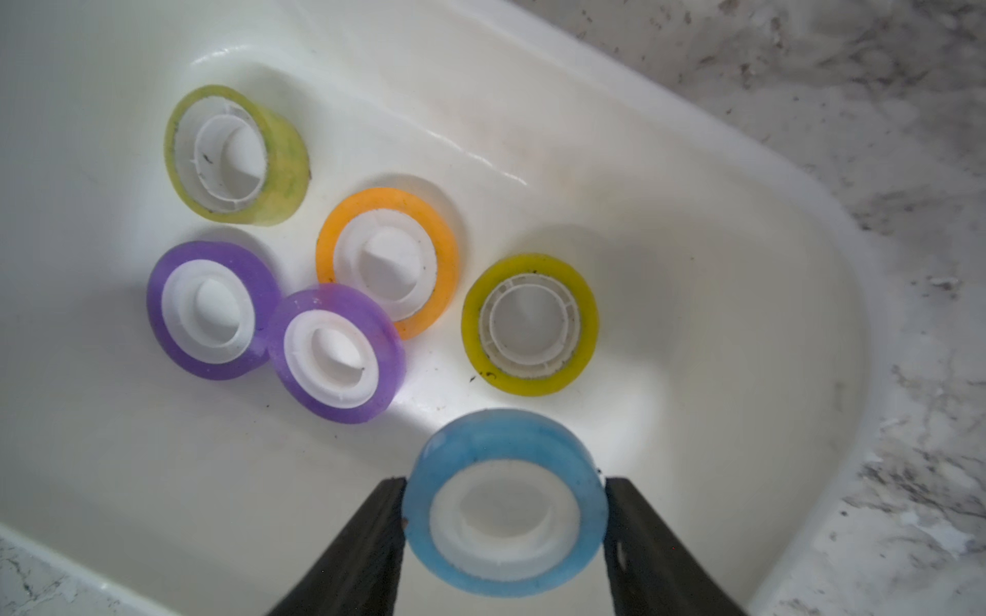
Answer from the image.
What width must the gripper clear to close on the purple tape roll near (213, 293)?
About 5.1 cm, judging by the image.

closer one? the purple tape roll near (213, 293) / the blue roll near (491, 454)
Pretty sure it's the blue roll.

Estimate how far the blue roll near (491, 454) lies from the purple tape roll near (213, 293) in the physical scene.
Somewhere around 14.1 cm.

